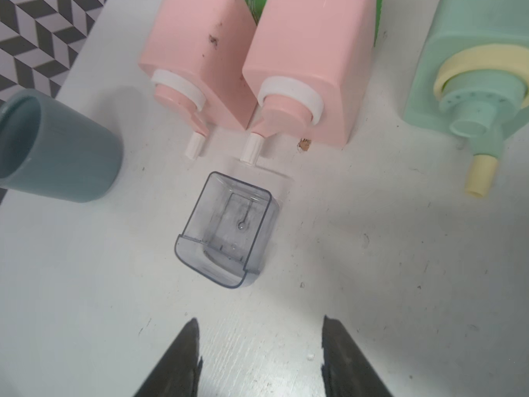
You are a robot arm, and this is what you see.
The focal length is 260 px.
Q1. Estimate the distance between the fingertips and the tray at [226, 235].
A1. 10.2 cm

